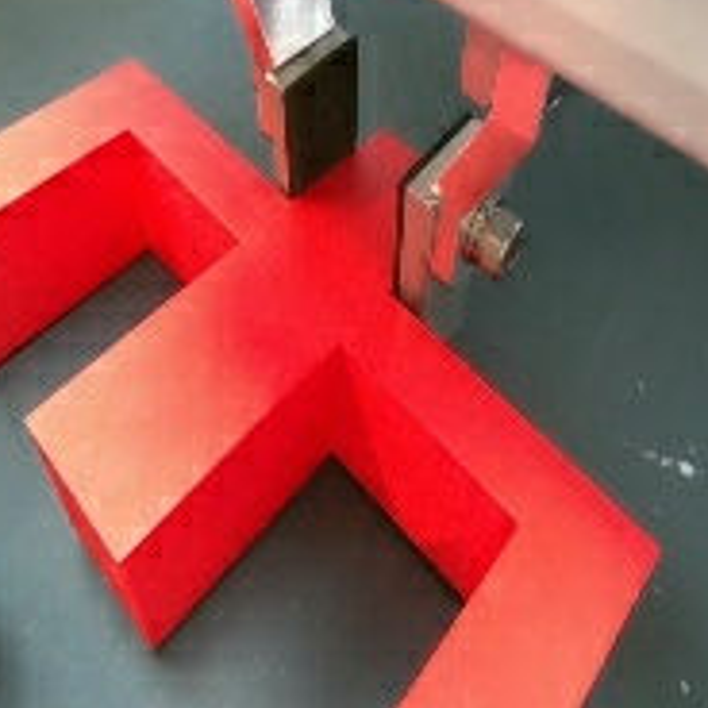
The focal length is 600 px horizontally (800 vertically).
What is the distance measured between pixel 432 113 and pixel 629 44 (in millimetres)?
153

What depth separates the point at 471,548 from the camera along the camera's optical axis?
0.122 metres

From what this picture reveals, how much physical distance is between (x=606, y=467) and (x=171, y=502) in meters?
0.107

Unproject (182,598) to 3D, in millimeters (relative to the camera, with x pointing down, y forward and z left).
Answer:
(38, 120, 35)

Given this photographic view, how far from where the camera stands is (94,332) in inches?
6.27

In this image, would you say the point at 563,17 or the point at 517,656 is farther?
the point at 517,656

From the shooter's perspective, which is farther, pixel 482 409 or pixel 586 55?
pixel 482 409

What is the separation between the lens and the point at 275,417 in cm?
11.9

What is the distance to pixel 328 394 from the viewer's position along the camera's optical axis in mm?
132

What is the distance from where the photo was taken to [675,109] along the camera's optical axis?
0.068m

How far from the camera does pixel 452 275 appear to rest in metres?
0.122

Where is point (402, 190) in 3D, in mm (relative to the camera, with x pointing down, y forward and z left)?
(-24, 121, -9)

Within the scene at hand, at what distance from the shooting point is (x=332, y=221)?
14.4 centimetres

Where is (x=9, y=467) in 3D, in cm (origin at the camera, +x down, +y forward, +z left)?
(2.0, 13.7, 8.1)

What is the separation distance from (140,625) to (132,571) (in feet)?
0.054

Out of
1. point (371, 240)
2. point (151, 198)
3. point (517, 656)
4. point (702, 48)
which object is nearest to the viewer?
point (702, 48)

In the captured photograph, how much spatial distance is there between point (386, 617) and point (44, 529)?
78 mm

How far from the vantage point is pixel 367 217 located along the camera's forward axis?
145 millimetres

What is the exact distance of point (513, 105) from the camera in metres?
0.102

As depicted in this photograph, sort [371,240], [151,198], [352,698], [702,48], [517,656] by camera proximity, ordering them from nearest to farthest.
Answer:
[702,48] → [517,656] → [352,698] → [371,240] → [151,198]

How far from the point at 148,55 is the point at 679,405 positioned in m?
0.195

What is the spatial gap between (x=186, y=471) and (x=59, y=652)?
0.140 feet

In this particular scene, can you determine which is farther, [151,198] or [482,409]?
[151,198]
